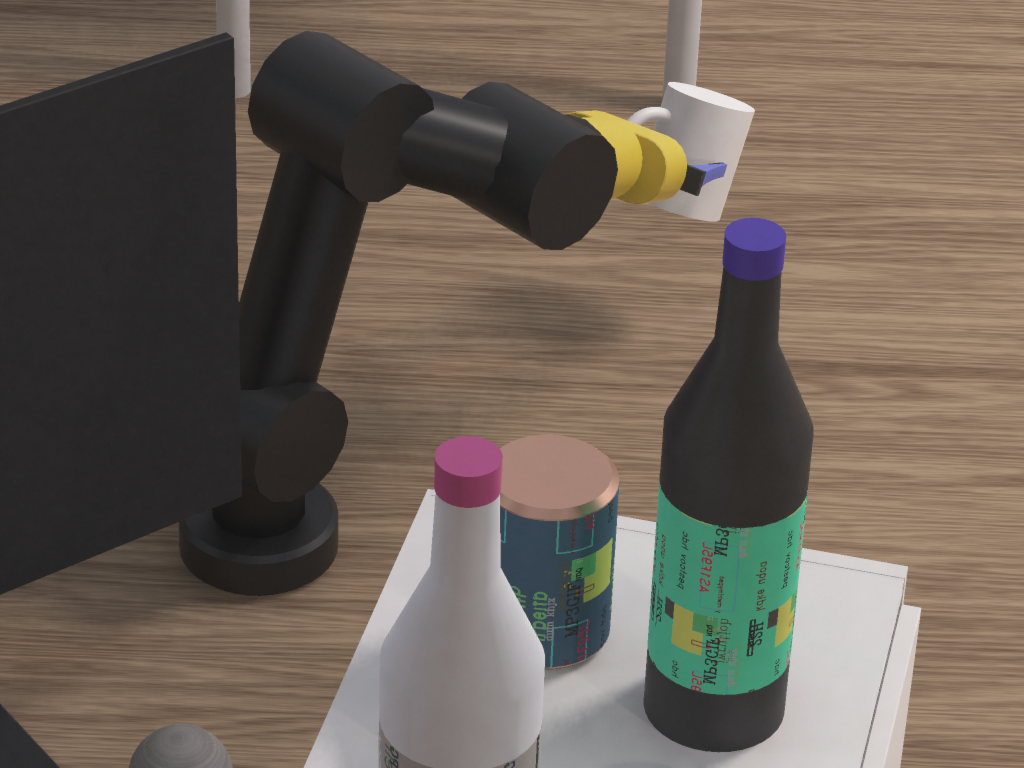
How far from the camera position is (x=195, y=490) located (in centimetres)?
217.7

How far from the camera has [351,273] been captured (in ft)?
8.717

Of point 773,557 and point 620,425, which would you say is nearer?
point 773,557

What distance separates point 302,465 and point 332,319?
103 millimetres

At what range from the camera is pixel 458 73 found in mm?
2917

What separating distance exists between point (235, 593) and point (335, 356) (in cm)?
29.6

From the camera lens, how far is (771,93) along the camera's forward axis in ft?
9.535

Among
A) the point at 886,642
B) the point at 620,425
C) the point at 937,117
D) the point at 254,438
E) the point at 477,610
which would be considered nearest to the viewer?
the point at 477,610

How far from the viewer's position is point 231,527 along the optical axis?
7.619ft

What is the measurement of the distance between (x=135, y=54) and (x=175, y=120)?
0.932 m

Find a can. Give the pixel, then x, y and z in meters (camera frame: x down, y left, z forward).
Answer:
(560, 541), at (0.083, -0.026, 1.773)

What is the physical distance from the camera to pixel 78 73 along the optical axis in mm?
2896

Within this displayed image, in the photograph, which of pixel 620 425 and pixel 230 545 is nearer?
pixel 230 545

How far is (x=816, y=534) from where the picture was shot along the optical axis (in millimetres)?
2403

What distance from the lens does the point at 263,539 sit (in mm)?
2321

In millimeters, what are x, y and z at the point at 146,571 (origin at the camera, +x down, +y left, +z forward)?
(131, 254, 2344)

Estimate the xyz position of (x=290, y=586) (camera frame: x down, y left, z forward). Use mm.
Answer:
(140, 153, 2324)

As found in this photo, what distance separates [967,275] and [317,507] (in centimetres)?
62.3
